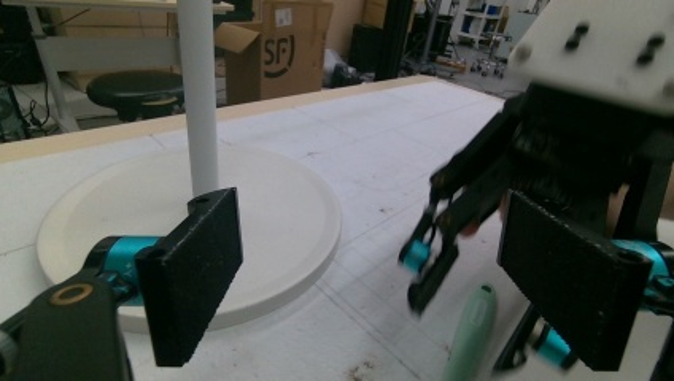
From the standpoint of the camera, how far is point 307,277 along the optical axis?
0.221 metres

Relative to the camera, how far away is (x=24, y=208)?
0.820 ft

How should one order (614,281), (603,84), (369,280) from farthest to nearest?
(369,280)
(603,84)
(614,281)

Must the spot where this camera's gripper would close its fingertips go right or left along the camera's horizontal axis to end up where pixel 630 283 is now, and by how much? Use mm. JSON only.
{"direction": "right", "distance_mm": 43}

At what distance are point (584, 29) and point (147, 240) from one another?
6.74 inches

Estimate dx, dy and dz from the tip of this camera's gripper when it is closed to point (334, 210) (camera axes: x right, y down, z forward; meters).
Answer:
(-0.012, 0.009, 0.170)

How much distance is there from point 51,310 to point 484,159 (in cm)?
18.4

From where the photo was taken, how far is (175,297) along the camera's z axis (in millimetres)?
67

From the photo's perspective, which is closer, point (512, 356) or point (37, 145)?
point (512, 356)

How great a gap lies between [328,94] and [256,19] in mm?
1415

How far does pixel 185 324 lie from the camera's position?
0.070 meters

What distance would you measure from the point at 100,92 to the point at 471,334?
3.872ft

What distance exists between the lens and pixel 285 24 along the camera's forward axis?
175.9cm

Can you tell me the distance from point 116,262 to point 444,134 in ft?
1.547

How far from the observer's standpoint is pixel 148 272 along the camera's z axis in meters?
0.064

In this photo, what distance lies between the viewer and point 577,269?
72mm

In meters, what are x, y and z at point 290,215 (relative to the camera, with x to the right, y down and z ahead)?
(-0.037, 0.019, 0.270)

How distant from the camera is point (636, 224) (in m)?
0.133

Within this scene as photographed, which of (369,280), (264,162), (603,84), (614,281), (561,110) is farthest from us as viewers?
(264,162)

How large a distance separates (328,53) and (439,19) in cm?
212.3

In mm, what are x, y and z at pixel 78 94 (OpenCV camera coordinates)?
(-1526, -569, 2018)

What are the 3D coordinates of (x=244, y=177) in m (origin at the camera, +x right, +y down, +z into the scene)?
(-0.083, -0.012, 0.308)

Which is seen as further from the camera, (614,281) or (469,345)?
(469,345)

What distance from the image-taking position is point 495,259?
0.894 ft

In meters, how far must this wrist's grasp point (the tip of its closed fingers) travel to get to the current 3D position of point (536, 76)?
0.095

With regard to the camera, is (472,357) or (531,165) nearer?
(531,165)

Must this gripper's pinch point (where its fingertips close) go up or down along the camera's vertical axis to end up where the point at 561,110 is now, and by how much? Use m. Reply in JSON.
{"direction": "up", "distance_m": 0.044}
